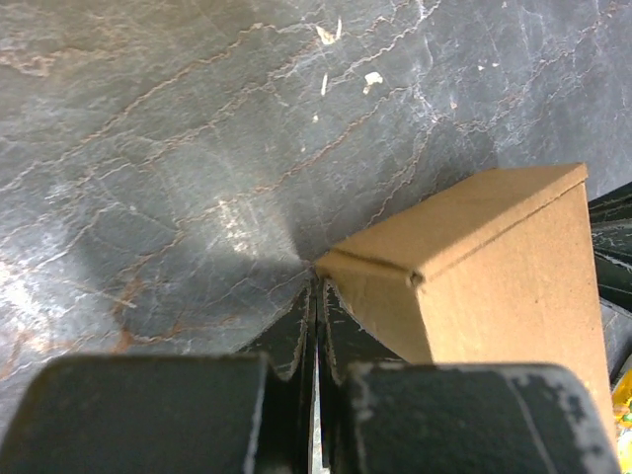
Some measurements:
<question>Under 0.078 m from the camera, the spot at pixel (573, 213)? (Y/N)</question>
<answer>N</answer>
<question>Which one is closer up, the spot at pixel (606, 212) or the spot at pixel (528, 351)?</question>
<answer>The spot at pixel (528, 351) is closer to the camera.</answer>
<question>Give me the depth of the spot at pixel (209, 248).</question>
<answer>Its depth is about 0.133 m.</answer>
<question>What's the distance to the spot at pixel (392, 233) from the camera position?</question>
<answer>The depth is 0.146 m.</answer>
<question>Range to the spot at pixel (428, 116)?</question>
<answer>About 0.172 m from the camera.</answer>
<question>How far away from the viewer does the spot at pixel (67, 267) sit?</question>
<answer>The camera is 0.113 m from the spot at pixel (67, 267).</answer>
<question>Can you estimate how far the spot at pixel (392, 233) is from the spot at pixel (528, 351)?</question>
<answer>roughly 0.066 m</answer>
